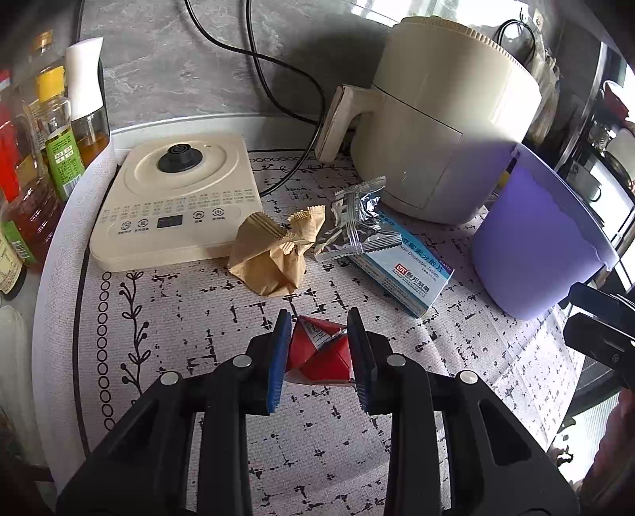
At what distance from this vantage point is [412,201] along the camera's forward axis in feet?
0.903

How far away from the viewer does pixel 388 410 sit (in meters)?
0.065

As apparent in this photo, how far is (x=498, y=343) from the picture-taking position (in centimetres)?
20.4

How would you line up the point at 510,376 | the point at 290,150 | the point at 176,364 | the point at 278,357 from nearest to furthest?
the point at 278,357 < the point at 176,364 < the point at 510,376 < the point at 290,150

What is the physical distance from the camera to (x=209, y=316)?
6.61 inches

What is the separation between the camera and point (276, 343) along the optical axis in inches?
3.62

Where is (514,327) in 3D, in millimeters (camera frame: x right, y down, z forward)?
(248, 92, 222)

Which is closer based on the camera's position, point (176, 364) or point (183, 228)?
point (176, 364)

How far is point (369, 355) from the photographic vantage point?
83 mm

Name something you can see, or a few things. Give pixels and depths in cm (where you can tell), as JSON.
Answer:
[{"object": "blue-white medicine box", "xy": [404, 273], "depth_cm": 20.4}, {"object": "brown paper wrapper", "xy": [269, 254]}, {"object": "silver foil wrapper", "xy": [356, 222], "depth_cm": 20.7}, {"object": "crumpled red wrapper", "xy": [317, 353], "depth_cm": 11.7}, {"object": "empty purple bucket", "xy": [536, 237]}]

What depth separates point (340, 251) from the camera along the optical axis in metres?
0.214

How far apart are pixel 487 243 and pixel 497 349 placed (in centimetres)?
12.6

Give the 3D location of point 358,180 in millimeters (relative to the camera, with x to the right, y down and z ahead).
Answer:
(60, -106, 334)

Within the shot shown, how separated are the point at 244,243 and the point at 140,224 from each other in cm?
11.1

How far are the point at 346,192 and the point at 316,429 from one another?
21.3 centimetres

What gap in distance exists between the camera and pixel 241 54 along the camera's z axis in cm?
23.9

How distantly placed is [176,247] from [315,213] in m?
0.115

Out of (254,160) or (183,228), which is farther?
(254,160)
